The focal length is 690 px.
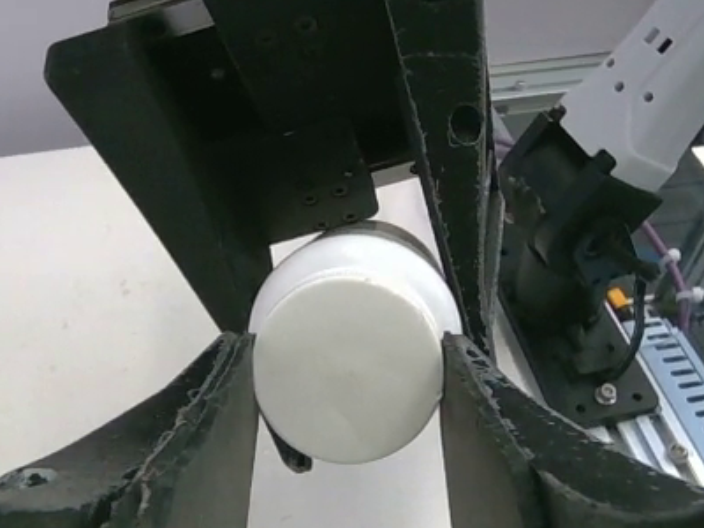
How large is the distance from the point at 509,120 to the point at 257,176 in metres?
0.513

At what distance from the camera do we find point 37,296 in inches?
19.81

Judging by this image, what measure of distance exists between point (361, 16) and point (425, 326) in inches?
3.06

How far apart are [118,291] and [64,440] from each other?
12.1 centimetres

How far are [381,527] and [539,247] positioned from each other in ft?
0.610

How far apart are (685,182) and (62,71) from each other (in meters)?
0.571

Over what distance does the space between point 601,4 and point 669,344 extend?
0.382m

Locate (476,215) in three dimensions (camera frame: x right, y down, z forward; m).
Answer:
(0.030, -0.012, 0.170)

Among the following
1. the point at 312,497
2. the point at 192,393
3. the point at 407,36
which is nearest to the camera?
the point at 192,393

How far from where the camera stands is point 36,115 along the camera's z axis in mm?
637

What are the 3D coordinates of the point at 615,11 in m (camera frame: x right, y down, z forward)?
(0.268, -0.257, 0.701)

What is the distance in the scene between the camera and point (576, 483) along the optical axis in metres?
0.072

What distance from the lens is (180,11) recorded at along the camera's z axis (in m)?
0.161

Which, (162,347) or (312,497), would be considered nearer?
(312,497)

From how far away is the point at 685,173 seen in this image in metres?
0.607

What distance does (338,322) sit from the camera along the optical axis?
13.5 cm

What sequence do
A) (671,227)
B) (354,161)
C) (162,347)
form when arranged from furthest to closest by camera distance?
1. (671,227)
2. (162,347)
3. (354,161)

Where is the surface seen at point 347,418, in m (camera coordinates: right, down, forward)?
(-0.001, 0.031, 0.138)

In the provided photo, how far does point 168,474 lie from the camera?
0.079 metres

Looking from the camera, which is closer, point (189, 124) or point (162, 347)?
point (189, 124)

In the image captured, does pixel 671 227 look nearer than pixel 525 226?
No

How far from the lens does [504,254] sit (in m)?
0.538

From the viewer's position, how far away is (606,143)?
0.373m
